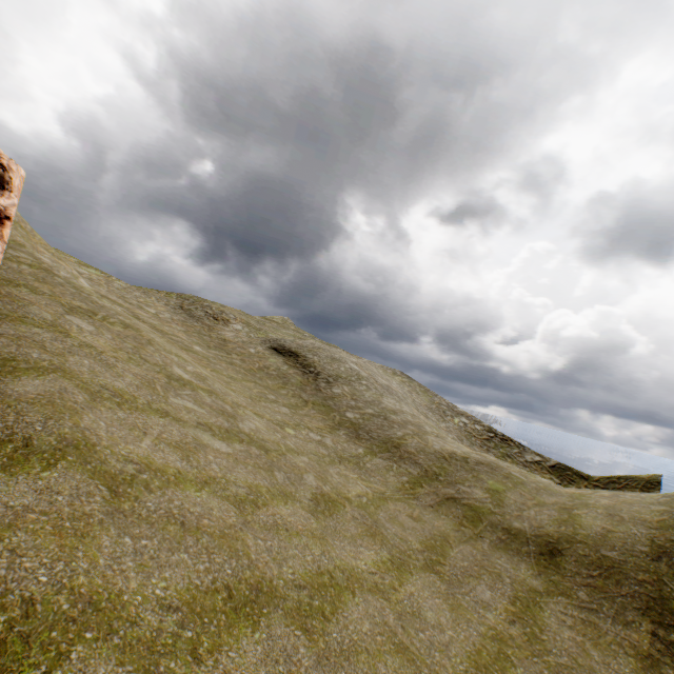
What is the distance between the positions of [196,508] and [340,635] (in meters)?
4.00

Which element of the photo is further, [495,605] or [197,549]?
[495,605]

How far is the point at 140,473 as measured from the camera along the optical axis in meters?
7.32

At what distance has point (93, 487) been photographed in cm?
629

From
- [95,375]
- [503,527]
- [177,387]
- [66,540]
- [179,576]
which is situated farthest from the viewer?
[503,527]

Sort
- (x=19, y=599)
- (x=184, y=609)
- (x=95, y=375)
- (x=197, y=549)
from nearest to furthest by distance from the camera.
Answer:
1. (x=19, y=599)
2. (x=184, y=609)
3. (x=197, y=549)
4. (x=95, y=375)

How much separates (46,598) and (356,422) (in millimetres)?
18746

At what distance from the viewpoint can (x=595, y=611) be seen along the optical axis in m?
10.5

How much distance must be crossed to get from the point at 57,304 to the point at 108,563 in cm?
1109

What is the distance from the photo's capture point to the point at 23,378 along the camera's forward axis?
7727 mm

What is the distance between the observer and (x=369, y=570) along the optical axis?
9.68m

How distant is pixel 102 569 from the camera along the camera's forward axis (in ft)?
16.8

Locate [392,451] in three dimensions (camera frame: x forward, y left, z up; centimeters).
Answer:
(1959, -321, -664)

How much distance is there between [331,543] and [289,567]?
2.18m

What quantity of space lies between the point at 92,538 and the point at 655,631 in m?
15.0

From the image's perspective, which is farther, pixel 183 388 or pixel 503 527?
pixel 503 527

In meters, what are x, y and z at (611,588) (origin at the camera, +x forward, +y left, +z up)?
(11.33, -9.22, -8.44)

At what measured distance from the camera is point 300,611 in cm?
691

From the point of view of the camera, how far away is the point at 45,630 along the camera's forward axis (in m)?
4.09

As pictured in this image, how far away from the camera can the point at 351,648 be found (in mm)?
6762

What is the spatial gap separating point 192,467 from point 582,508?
17011 mm

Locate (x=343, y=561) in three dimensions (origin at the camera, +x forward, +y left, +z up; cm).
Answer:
(926, -19, -618)

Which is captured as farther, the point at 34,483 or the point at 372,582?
the point at 372,582
